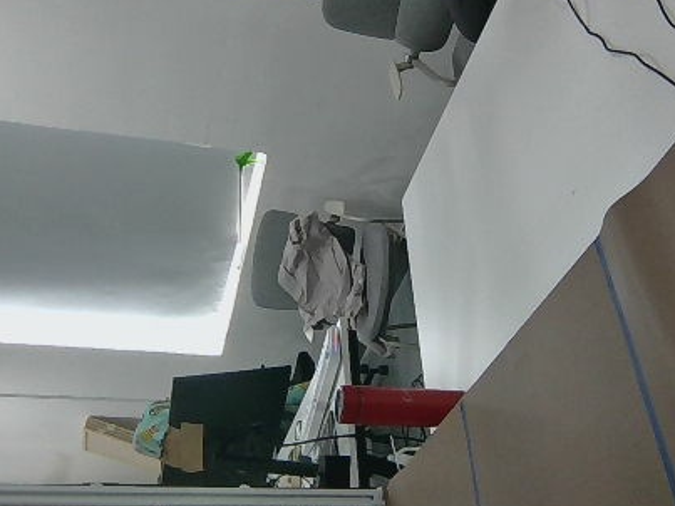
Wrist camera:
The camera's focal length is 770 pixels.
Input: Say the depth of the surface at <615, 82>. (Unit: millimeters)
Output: ~973 mm
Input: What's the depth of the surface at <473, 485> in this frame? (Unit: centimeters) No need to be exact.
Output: ~105 cm
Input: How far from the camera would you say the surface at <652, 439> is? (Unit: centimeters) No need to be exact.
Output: ~68 cm
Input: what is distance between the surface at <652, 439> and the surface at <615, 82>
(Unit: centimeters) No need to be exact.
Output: ~49 cm
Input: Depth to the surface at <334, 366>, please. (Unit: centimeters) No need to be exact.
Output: ~231 cm
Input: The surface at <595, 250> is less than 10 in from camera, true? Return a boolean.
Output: False
